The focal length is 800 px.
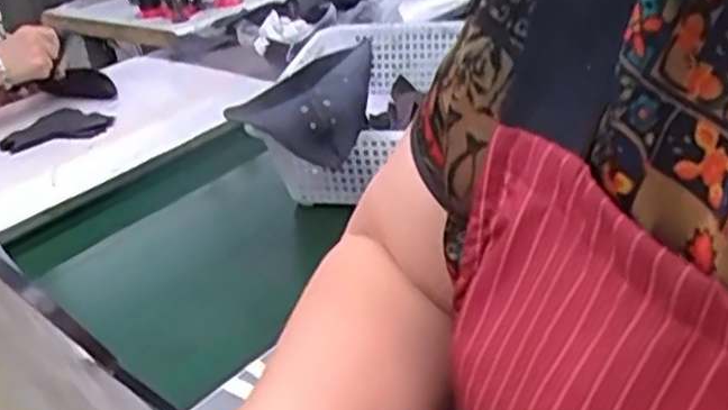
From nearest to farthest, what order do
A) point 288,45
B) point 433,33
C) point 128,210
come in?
point 128,210
point 433,33
point 288,45

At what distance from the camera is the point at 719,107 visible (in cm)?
21.3

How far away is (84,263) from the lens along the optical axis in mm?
922

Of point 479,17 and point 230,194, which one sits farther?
point 230,194

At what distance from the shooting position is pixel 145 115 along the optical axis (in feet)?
3.899

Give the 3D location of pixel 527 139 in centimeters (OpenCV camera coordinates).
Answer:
(5.2, -2.1, 25.6)

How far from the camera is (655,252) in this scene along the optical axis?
0.209 meters

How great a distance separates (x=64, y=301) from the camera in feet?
2.893

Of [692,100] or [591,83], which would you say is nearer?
[692,100]

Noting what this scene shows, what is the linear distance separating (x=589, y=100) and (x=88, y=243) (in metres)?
0.805

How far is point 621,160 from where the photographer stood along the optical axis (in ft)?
0.724

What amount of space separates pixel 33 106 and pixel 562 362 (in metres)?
1.197

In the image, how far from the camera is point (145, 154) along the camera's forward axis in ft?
3.736

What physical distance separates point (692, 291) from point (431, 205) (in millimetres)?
143

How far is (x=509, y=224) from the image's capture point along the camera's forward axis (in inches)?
10.39

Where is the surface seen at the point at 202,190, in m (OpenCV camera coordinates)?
(-0.213, -0.019, 1.057)

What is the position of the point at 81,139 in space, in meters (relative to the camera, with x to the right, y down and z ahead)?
(-0.398, -0.092, 1.124)

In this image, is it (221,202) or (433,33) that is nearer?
(221,202)

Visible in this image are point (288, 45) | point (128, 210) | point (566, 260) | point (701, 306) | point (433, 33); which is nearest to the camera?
point (701, 306)

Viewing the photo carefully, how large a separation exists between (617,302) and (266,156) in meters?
0.914

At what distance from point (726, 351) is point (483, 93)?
0.363 feet

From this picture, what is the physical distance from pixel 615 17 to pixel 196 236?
84.8 centimetres

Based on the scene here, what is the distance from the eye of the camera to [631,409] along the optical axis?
218mm
